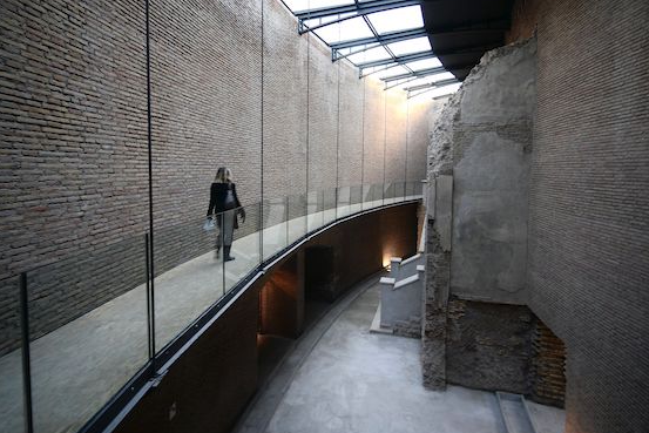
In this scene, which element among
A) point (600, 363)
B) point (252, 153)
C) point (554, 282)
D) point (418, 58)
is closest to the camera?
point (600, 363)

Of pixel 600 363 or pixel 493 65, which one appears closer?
pixel 600 363

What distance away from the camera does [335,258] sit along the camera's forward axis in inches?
620

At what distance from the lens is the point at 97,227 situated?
218 inches

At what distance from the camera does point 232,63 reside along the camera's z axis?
907 centimetres

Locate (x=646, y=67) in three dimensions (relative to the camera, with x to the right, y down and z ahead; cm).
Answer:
(393, -183, 462)

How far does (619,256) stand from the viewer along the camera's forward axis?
525 cm

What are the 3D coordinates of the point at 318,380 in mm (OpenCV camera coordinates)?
(-148, 4101, 10105)

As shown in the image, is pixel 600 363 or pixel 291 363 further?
pixel 291 363

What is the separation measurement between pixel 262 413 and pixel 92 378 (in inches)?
244

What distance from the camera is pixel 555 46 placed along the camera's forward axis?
7063 millimetres

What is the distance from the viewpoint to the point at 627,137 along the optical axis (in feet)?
16.5

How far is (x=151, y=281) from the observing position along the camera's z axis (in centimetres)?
418

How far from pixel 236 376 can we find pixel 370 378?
3.62 m

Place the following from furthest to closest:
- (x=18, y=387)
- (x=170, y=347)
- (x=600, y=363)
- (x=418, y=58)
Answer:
(x=418, y=58), (x=600, y=363), (x=170, y=347), (x=18, y=387)

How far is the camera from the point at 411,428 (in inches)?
330

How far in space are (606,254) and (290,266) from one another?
846cm

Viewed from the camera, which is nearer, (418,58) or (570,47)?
(570,47)

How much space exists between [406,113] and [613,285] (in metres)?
18.7

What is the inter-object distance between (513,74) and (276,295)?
29.5 ft

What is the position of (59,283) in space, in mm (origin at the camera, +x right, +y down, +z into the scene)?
(-1955, 484, 2926)

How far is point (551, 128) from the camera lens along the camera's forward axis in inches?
287

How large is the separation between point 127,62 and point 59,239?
2826 millimetres
